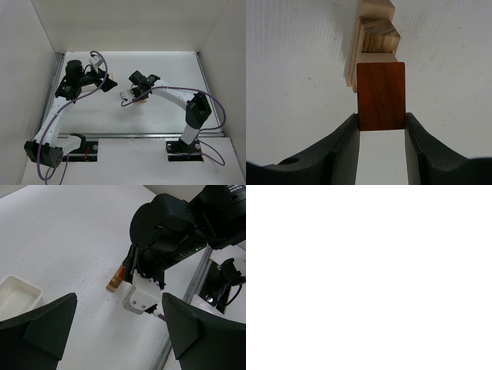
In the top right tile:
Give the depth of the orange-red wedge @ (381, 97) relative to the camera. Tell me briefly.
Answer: 134mm from the camera.
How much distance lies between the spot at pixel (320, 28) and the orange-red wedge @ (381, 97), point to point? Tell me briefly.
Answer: About 102mm apart.
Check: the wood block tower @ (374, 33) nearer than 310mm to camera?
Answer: Yes.
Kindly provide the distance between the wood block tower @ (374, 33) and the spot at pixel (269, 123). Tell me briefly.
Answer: About 172mm, straight-line.
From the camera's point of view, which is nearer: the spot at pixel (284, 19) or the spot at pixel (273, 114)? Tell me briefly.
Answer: the spot at pixel (284, 19)
